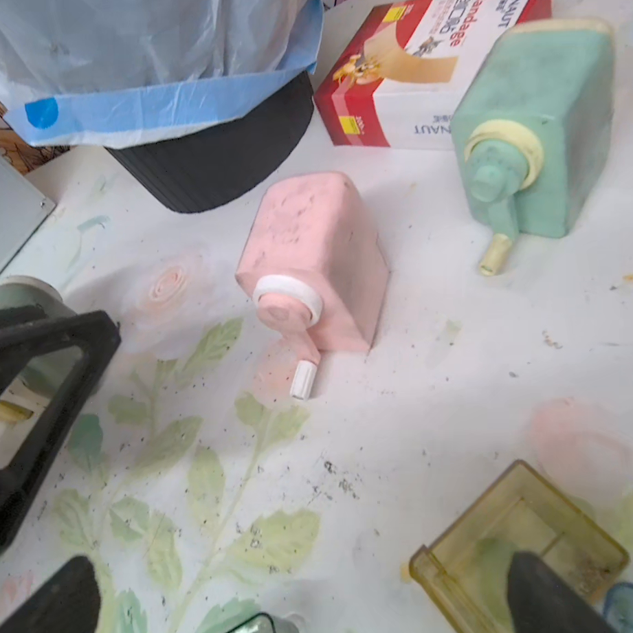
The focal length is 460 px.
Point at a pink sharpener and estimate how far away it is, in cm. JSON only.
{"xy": [313, 270], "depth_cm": 21.3}
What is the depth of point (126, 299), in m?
0.405
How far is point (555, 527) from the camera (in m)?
0.182
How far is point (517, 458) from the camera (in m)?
0.206
